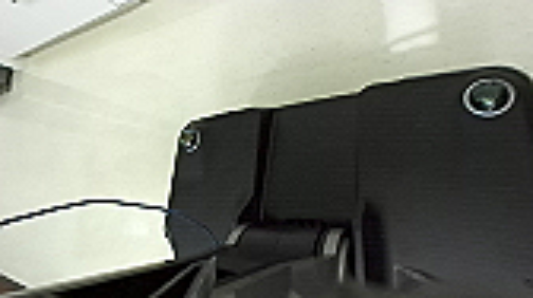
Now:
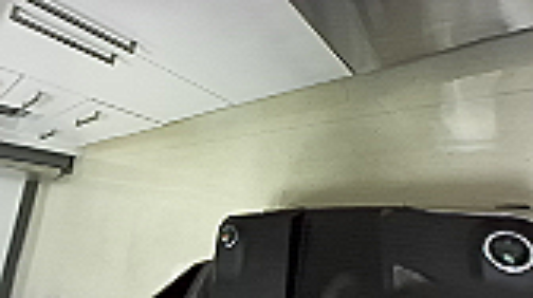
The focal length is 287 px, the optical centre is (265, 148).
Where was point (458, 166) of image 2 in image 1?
[425, 69]
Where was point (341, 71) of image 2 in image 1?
out of view
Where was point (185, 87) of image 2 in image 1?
out of view
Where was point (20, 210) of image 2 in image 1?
out of view
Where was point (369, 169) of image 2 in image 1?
[337, 82]
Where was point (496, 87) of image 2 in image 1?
out of view
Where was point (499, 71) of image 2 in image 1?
out of view
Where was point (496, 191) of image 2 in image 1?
hidden
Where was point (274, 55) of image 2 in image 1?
out of view
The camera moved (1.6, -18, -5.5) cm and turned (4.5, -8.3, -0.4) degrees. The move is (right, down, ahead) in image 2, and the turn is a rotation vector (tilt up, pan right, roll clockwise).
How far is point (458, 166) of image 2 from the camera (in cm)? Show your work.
In image 1: (425, 69)
Lens distortion: small
Corrected for the turn = (425, 69) rotated by (-4.5, 8.3, 0.4) degrees = (481, 88)
Shift in y = 88 − 166 = -78 px
Pixels from centre = 88 − 148 = -60 px
Depth = (focal length × move down − pixels from centre × move ahead) / shift = (287 × (-18) − (-60) × (-5.5)) / (-78) = (-5166 − 330) / (-78) = -5496 / (-78) = 70.5 cm
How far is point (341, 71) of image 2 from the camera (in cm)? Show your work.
In image 1: out of view, so can't triangulate
Depth by eye ≈ 81.3 cm
